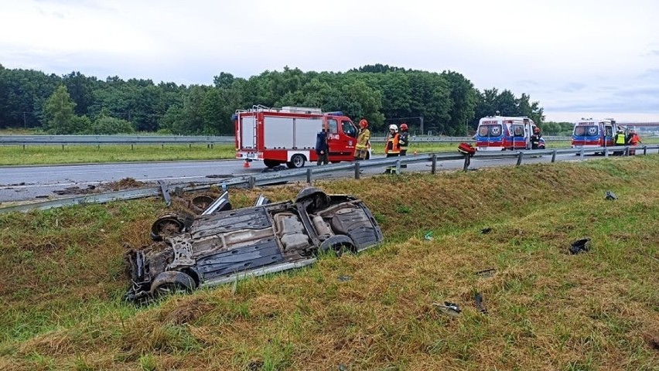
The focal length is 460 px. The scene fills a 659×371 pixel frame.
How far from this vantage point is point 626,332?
378 centimetres

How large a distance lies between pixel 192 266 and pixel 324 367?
291 centimetres

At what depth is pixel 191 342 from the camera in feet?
11.9

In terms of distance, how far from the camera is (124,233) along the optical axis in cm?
748

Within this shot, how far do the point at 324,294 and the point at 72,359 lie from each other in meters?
2.29

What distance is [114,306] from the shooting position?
5.70 metres

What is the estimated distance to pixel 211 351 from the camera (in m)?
3.51

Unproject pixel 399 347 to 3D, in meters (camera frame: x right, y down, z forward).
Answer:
(0.55, 1.27, 3.57)

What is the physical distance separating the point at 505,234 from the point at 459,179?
5.24 m

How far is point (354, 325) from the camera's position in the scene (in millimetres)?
3918

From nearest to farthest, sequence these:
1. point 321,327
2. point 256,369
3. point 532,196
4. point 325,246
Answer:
point 256,369 → point 321,327 → point 325,246 → point 532,196

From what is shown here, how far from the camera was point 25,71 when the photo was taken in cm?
7400

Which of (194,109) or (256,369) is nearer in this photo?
(256,369)

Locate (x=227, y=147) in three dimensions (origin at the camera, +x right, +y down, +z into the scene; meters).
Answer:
(-6.04, -2.26, 26.91)

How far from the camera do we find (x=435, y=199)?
36.0 feet

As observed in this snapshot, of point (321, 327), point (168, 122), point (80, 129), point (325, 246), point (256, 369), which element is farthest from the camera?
point (168, 122)

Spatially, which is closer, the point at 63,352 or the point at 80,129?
the point at 63,352

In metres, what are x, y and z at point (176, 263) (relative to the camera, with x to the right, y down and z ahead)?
(-1.89, 0.97, 5.65)

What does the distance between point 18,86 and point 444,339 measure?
83061 mm

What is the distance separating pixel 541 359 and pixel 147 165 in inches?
623

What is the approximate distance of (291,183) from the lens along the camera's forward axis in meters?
10.6

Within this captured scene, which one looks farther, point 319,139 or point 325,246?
point 319,139

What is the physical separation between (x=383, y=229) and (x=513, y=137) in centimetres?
1803
